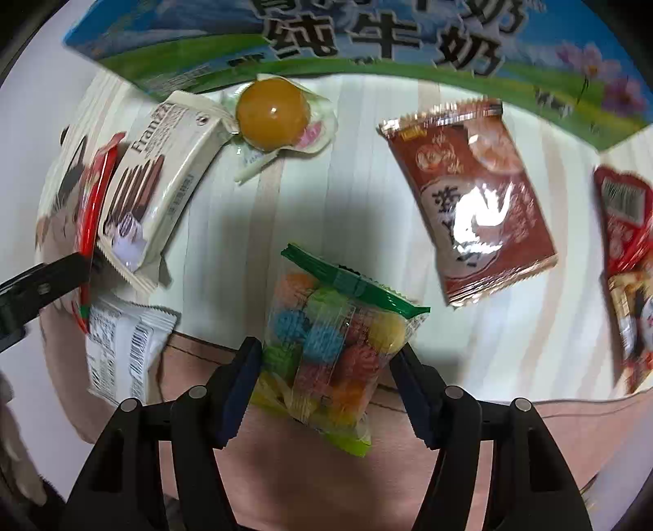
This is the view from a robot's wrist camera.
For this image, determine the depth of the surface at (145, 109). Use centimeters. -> I'd estimate 13 cm.
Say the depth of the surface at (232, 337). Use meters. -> That's 0.14 m.
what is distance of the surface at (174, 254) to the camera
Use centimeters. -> 14 cm.
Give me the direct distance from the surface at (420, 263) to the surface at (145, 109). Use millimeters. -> Around 234 mm, point to point.
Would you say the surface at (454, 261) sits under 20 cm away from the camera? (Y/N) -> Y
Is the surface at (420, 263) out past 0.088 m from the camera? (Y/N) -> Y
